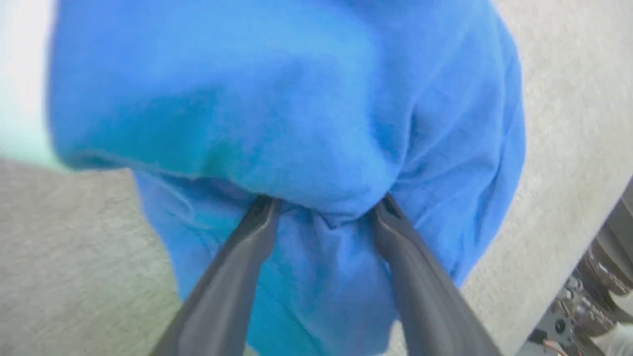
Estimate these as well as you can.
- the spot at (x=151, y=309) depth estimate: 9 cm.
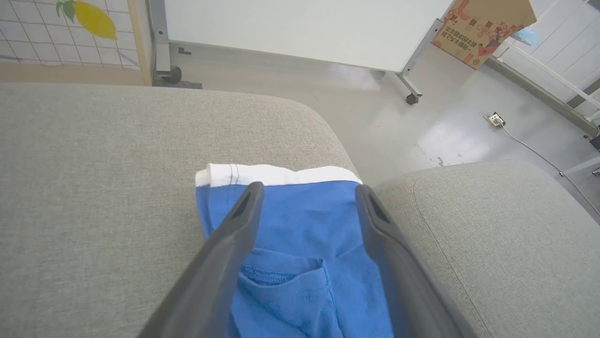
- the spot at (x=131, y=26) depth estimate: 58 cm.
